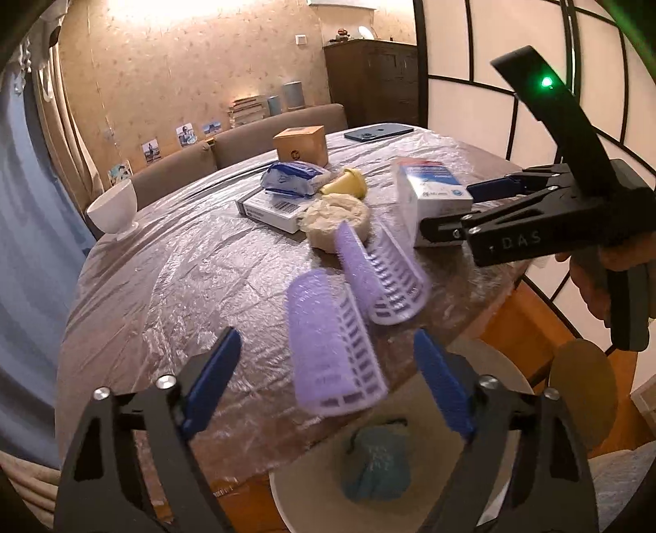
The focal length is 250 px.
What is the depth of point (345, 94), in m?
1.470
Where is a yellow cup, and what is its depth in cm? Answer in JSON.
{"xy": [351, 182], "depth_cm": 21.3}
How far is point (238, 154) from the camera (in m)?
1.318
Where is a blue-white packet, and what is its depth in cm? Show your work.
Position in the image: (297, 178)
Endpoints: (264, 172), (325, 184)
Size in pixels = sqrt((325 - 264)^2 + (184 - 172)^2) = 62 px
Real size: about 5.7 cm
Depth = focal length * real size / size in pixels = 250 * 5.7 / 62 = 23.0 cm
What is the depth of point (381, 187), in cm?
24.7
